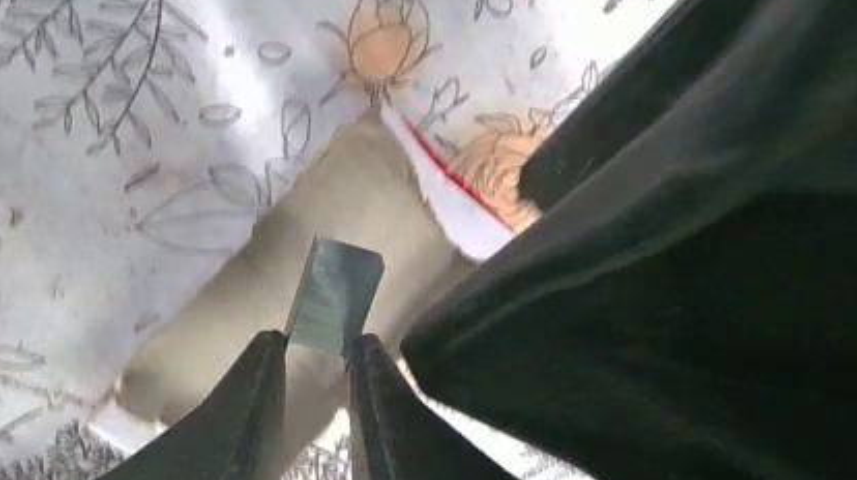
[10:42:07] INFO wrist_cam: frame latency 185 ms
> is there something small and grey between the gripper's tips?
yes, there is
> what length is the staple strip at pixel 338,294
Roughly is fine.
~2 cm
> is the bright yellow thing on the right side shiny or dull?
it's not yellow, it's nearly black
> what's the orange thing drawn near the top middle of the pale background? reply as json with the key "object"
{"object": "flower"}
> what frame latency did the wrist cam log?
the wrist cam logged a frame latency of 185 ms.
